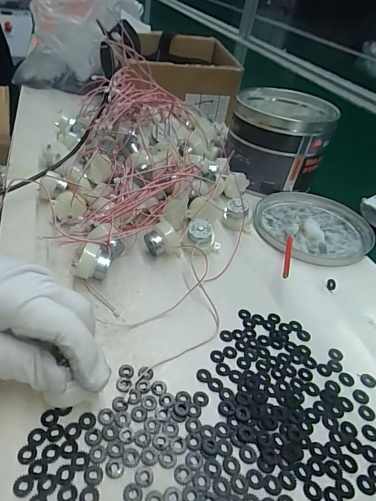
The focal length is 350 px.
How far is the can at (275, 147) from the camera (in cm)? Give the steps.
Edge pixels: (228, 127), (336, 126)
Actual size: about 14.7 cm
Size in pixels = sqrt((336 - 228)^2 + (127 - 126)^2) = 108 px
Depth = focal length * actual size / size in pixels = 350 * 14.7 / 108 = 47.6 cm
